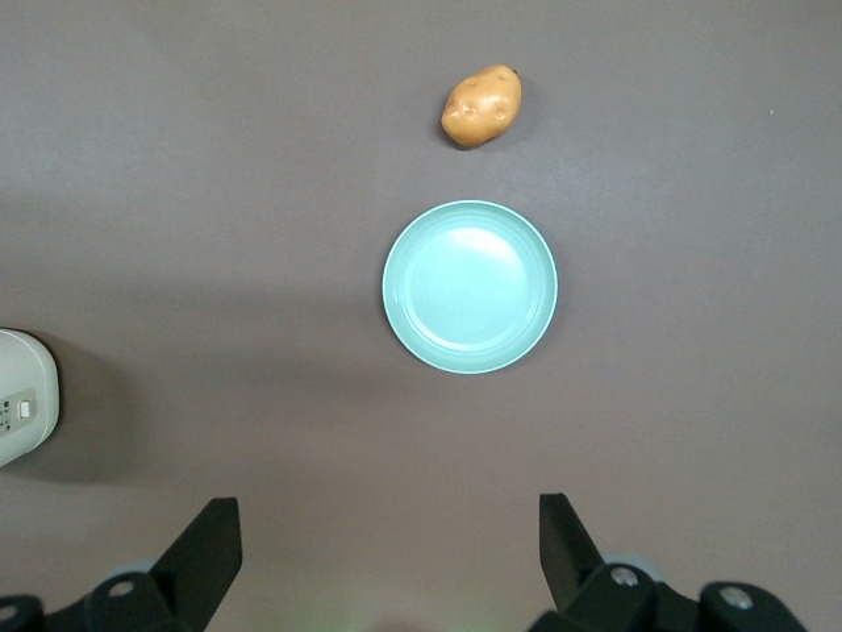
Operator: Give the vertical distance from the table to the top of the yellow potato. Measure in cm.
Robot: Its top is 5.7 centimeters up.
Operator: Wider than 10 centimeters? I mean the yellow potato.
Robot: nope
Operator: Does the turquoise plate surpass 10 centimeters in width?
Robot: yep
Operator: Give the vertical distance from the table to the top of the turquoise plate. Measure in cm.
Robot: Its top is 1.7 centimeters up.
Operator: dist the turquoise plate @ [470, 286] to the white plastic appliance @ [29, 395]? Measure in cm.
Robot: The distance is about 51.6 centimeters.
